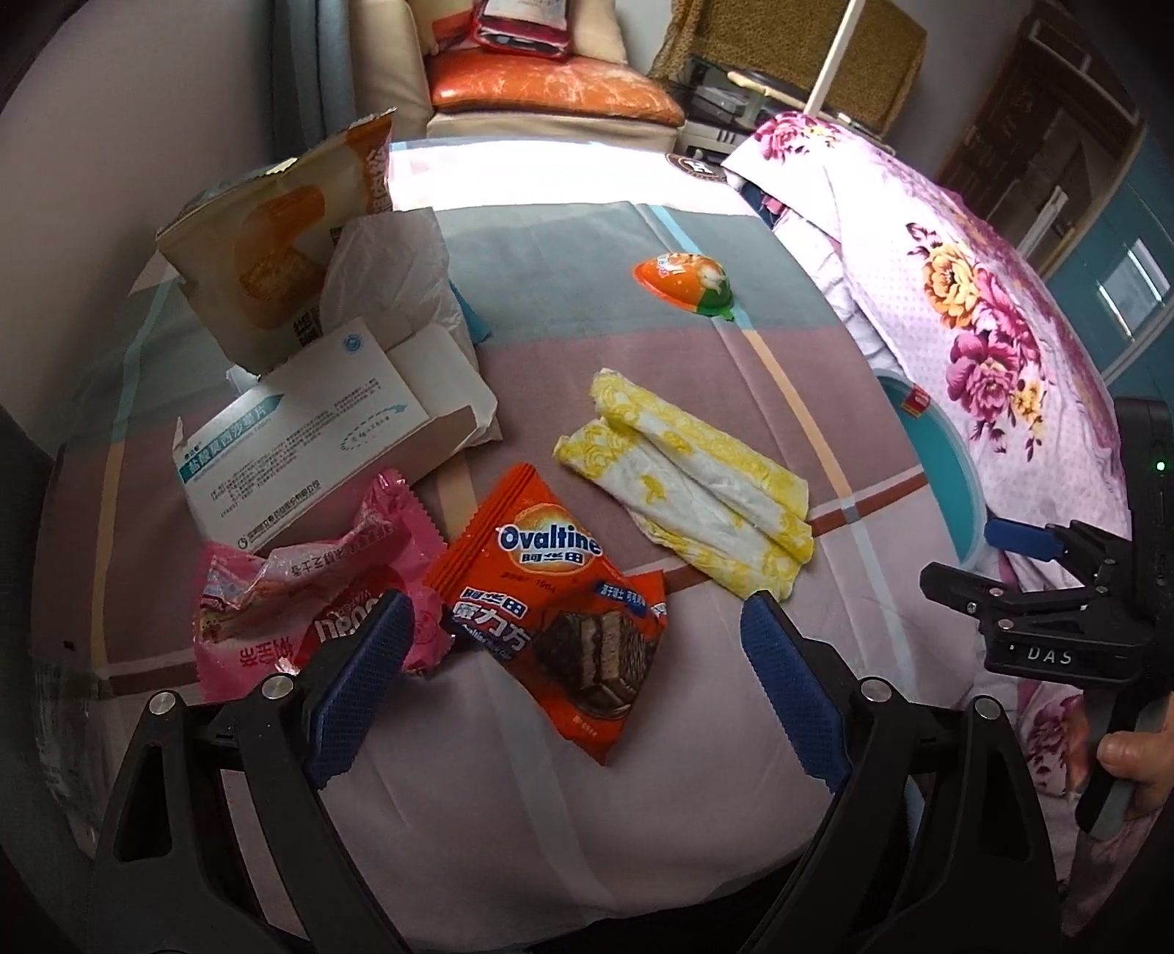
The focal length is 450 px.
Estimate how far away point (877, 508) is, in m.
0.238
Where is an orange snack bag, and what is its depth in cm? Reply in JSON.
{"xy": [523, 581], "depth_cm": 13.5}
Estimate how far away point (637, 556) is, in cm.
19.6
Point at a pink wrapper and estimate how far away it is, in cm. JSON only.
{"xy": [266, 610], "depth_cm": 12.1}
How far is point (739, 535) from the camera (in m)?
0.204
